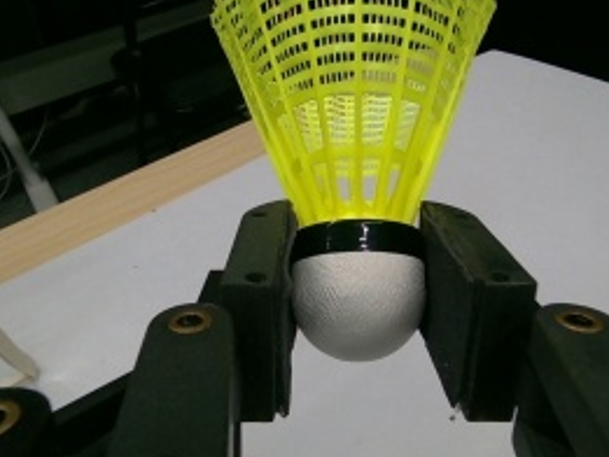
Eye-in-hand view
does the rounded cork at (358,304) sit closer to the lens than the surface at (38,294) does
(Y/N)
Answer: Y
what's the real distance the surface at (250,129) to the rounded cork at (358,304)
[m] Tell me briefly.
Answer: The 3D distance between the surface at (250,129) and the rounded cork at (358,304) comes to 0.43 m.
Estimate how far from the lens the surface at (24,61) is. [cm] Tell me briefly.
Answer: The distance between the lens and the surface at (24,61) is 142 cm.
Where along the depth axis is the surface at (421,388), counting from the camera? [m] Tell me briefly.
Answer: The depth of the surface at (421,388) is 0.25 m.
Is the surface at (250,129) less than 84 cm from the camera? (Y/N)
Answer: Y
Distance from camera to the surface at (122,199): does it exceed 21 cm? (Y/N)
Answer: Y
